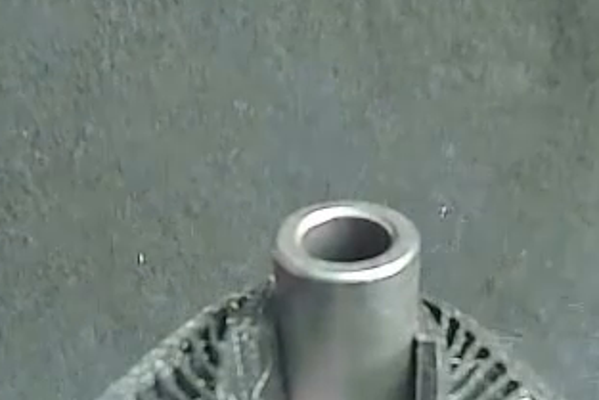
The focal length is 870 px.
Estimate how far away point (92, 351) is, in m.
0.243
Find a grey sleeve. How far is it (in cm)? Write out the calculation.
Pixel: (345, 289)
Edges: (278, 345), (414, 345)
Size in pixels = 414 - 278 = 136 px
Actual size ≈ 1.8 cm
Distance = focal length · actual size / size in pixels = 870 · 1.8 / 136 = 11.5 cm
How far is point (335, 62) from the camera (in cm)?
25.0
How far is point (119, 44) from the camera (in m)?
0.241
